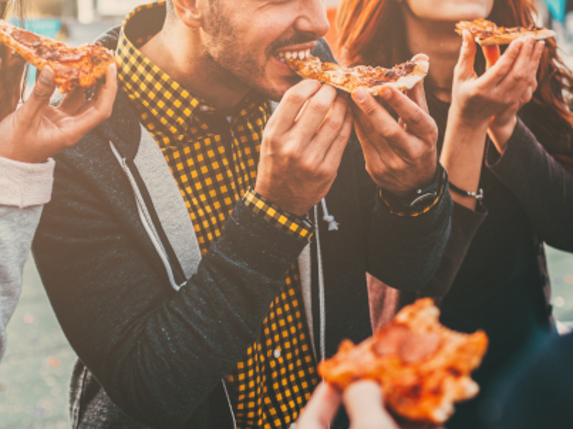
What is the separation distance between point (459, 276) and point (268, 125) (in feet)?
3.82

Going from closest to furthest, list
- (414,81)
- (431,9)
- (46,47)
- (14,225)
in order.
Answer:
(14,225)
(46,47)
(414,81)
(431,9)

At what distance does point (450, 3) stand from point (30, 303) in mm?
5178

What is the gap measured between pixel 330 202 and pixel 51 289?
32.3 inches

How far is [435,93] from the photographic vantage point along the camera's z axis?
9.78 feet

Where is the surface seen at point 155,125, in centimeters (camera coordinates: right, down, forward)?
(-36, -25, 209)

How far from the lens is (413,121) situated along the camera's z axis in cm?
210

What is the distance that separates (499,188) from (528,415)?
217 cm

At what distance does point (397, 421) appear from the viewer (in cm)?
114

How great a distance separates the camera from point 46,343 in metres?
5.96

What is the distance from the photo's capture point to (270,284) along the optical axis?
1.74m

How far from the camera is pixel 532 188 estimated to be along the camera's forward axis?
2665 millimetres

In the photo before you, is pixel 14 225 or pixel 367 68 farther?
pixel 367 68

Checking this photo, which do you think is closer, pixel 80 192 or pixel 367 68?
pixel 80 192

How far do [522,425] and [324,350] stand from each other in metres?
1.44

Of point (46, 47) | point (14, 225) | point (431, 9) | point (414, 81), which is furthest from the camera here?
point (431, 9)

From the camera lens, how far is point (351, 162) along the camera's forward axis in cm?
239

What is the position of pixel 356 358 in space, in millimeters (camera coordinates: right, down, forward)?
(106, 225, 1234)

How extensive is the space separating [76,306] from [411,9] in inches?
72.4

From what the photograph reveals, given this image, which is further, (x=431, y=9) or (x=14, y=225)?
(x=431, y=9)

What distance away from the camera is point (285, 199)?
5.91ft

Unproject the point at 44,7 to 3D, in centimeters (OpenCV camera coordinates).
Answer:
(-1732, -1483, 5347)

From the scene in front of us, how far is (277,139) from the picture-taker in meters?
1.83
